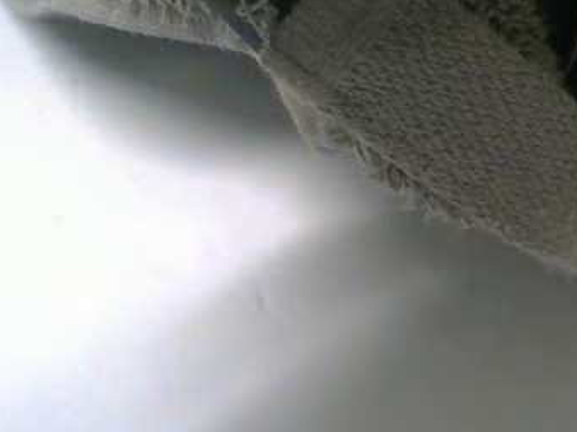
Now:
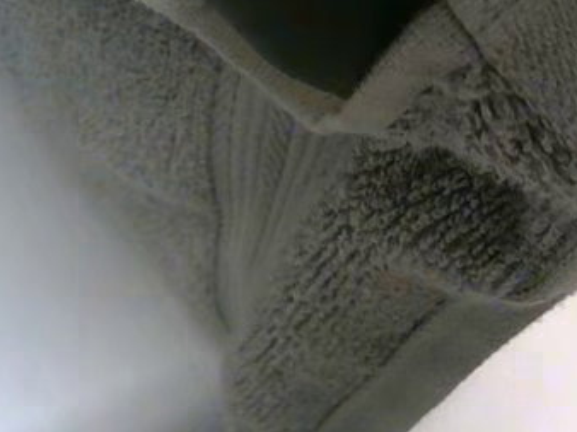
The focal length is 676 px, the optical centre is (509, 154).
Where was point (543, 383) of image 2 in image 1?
out of view
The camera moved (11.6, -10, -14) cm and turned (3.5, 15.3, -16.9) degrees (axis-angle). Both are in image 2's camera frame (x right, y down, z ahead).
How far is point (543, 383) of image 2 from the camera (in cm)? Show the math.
In image 1: out of view, so can't triangulate
Depth by eye ≈ 51.2 cm
